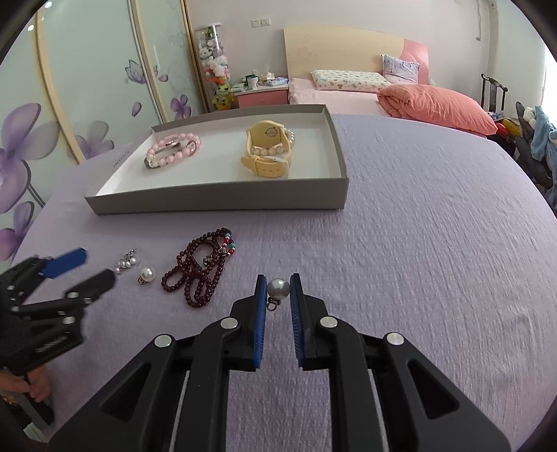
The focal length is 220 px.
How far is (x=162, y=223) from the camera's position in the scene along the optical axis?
0.202 meters

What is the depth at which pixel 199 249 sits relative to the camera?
0.175m

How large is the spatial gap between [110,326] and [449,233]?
1.042ft

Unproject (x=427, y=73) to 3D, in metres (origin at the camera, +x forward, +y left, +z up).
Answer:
(1.409, -1.551, 1.588)

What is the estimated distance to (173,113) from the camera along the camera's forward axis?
1378 millimetres

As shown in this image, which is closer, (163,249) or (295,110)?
(163,249)

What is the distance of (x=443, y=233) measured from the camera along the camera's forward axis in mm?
160

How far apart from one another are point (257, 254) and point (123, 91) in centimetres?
136.6

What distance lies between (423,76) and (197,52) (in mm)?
2261

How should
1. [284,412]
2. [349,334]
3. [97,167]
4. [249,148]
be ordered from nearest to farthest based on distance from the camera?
[349,334] → [284,412] → [249,148] → [97,167]

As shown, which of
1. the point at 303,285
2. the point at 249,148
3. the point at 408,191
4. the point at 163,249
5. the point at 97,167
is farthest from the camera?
the point at 97,167

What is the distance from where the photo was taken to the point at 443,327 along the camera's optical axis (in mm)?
108

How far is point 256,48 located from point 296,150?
6.729 ft

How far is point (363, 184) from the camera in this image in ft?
0.697

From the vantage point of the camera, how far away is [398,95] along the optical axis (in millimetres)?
931

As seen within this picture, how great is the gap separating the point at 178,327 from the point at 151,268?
5.9 cm

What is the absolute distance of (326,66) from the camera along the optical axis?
5.235 feet

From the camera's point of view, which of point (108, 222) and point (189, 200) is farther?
point (108, 222)

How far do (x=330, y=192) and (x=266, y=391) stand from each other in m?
0.154

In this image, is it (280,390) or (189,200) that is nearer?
(280,390)

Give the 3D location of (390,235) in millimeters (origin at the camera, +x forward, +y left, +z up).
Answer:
(166, -95, -8)

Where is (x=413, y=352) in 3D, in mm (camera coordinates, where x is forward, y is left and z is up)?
(51, -44, -41)

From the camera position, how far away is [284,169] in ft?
0.709
